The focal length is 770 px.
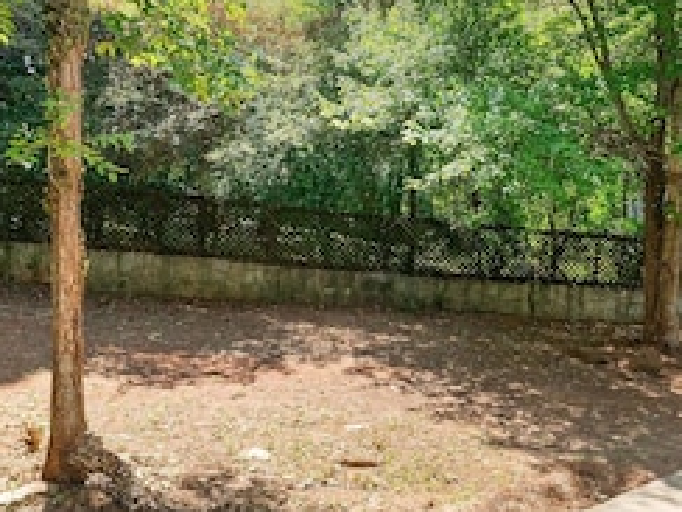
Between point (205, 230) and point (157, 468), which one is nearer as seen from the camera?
point (157, 468)

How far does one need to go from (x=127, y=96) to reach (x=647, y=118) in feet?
23.2

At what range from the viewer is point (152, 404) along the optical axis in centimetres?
574

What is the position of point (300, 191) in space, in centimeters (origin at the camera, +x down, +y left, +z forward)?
(-98, 59, 1189)

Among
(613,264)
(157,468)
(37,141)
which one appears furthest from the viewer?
(613,264)

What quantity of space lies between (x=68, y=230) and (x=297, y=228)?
23.7 ft

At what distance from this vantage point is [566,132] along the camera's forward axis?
7348 millimetres

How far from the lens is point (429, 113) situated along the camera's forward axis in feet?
26.6

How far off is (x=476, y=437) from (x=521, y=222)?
7.05m

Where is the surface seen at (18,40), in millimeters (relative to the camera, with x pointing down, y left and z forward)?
(-3179, 4741, 11803)

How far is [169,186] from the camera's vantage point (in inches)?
482

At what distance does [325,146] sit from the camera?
11.0 metres

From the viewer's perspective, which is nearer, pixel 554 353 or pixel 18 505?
pixel 18 505

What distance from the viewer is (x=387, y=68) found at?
352 inches

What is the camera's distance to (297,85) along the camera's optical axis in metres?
11.0

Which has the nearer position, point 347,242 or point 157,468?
point 157,468

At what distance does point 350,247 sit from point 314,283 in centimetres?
76

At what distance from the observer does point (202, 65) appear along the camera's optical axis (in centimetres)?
422

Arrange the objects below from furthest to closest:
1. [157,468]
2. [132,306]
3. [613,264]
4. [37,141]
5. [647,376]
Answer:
1. [613,264]
2. [132,306]
3. [647,376]
4. [157,468]
5. [37,141]

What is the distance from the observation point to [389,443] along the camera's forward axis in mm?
5079

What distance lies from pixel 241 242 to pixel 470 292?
3.42 metres

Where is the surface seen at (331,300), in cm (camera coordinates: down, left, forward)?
(65, 11, 1104)

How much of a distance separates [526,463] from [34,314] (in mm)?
6181
